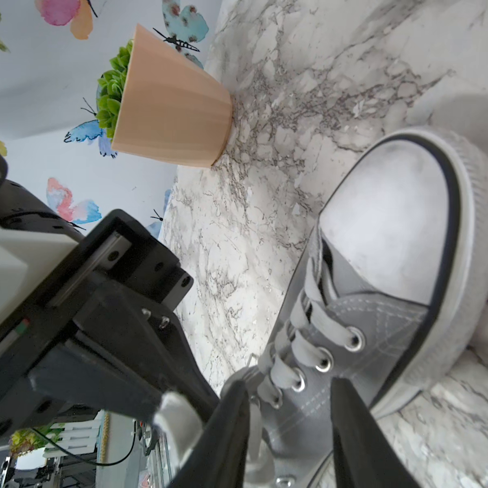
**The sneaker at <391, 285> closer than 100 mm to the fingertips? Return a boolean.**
True

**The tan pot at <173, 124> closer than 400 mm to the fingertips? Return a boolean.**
True

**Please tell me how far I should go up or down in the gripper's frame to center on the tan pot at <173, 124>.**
Up by 60 mm

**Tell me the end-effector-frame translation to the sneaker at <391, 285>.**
Right by 38 mm; up by 31 mm; forward by 19 mm

